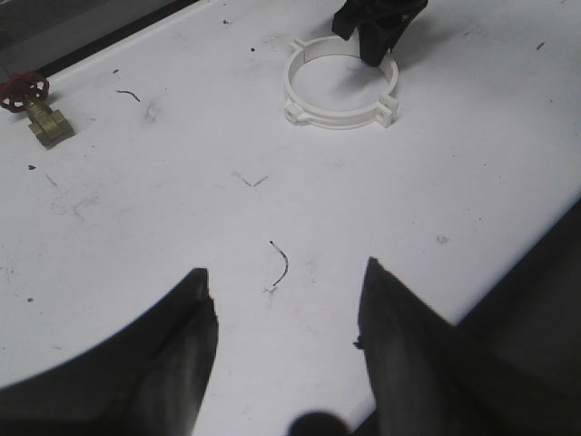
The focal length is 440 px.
- Let me know the depth of the point at (422, 277). Report lengths in inches. Tell me briefly.
- About 14.5 in.
- Quick check: how far is the point at (196, 334) from the point at (394, 392) (inches)? Tell me briefly.
- Estimated: 1.7 in.
- How far is the point at (394, 392) from me, looking through this camera (inches)? Tell me briefly.
- 3.7 in or so.
- What's the distance to the point at (82, 233) from the camera position (inches)? Tell me briefly.
- Estimated at 16.0 in.
- In this picture, how far from the camera is the point at (73, 225) (inches)? Tell me briefly.
- Maybe 16.2 in.
- Along the viewing direction, how far away is the point at (460, 76) (inches)? Answer in a sentence.
- The depth is 19.4 in.
